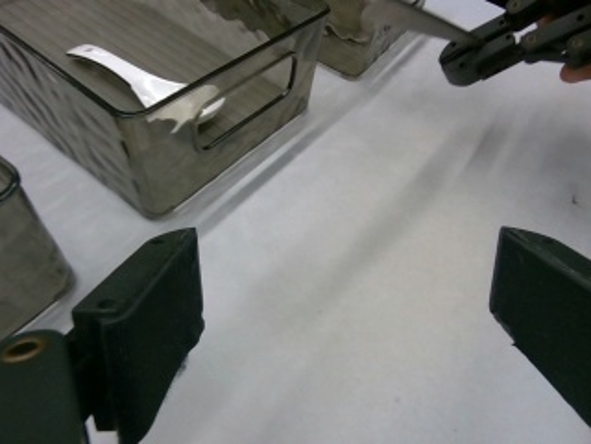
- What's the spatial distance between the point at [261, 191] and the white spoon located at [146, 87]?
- 10.5 cm.
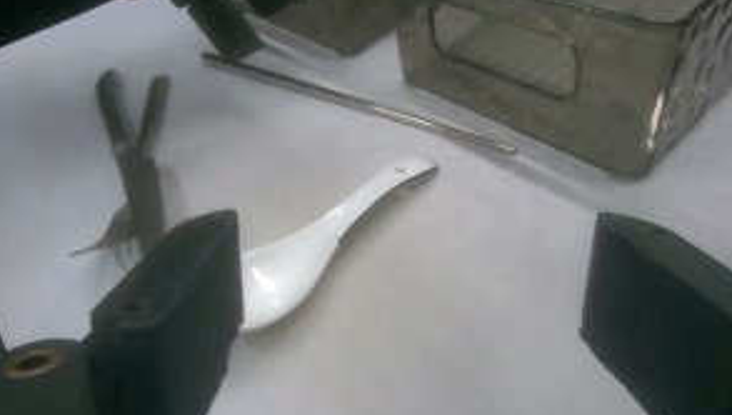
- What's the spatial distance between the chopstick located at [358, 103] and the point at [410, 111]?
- 3.2 cm.
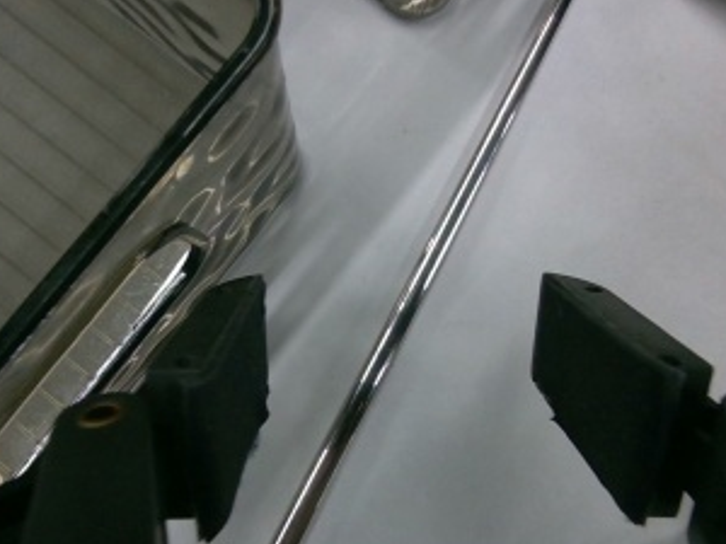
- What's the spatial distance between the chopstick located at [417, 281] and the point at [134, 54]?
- 9.8 cm.
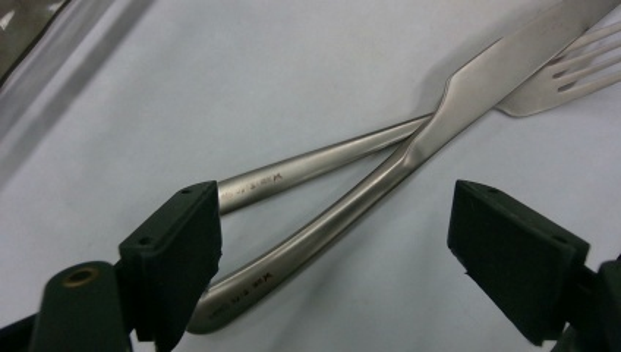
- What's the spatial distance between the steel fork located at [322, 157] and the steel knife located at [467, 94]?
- 6.4 cm.
